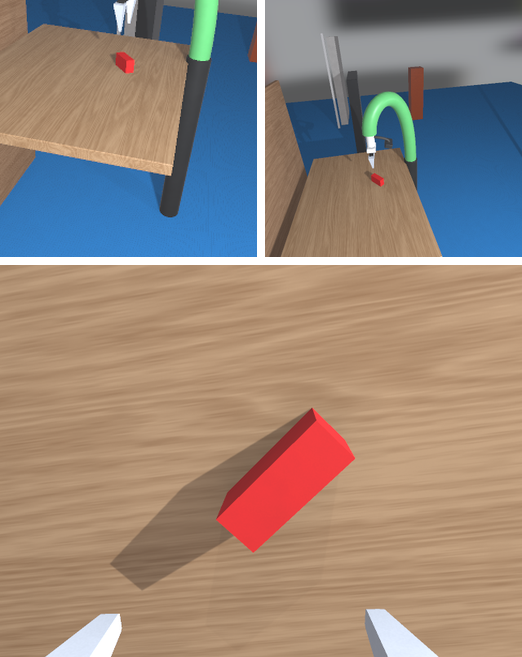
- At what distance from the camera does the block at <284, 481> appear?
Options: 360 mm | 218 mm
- 218 mm
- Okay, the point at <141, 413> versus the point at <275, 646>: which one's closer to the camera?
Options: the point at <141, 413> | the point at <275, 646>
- the point at <141, 413>
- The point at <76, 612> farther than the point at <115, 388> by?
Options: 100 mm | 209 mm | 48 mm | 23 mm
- 48 mm
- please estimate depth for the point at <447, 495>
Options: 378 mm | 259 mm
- 259 mm
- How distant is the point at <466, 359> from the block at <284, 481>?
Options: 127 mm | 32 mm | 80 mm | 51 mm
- 127 mm
